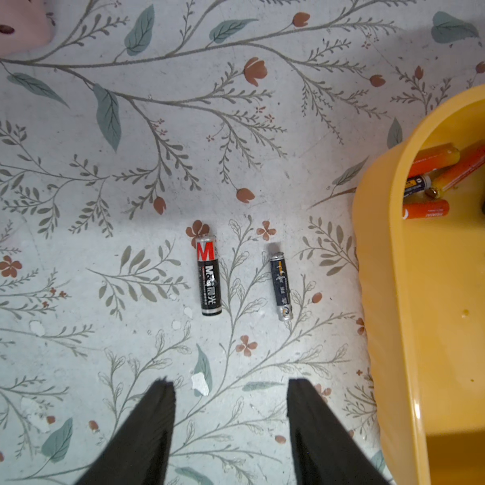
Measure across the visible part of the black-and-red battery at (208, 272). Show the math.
Real size: about 4.7 cm
Opposite edges: (205, 238), (212, 315)
Apparent size = sqrt((212 - 205)^2 + (315 - 238)^2) = 77 px
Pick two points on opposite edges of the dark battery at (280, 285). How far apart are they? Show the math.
Real size: about 4.4 cm
Opposite edges: (276, 252), (286, 321)
Apparent size = sqrt((286 - 276)^2 + (321 - 252)^2) = 70 px
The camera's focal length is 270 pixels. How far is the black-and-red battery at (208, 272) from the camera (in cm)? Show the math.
Depth = focal length * real size / apparent size = 270 * 4.7 / 77 = 16.5 cm
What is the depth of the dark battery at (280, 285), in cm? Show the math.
Depth = focal length * real size / apparent size = 270 * 4.4 / 70 = 17.0 cm
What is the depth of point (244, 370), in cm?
19.2
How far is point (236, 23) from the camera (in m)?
0.17
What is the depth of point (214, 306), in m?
0.18
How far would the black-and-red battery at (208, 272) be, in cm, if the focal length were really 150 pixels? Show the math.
Depth = focal length * real size / apparent size = 150 * 4.7 / 77 = 9.2 cm
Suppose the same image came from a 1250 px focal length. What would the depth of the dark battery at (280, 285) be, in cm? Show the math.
Depth = focal length * real size / apparent size = 1250 * 4.4 / 70 = 78.6 cm
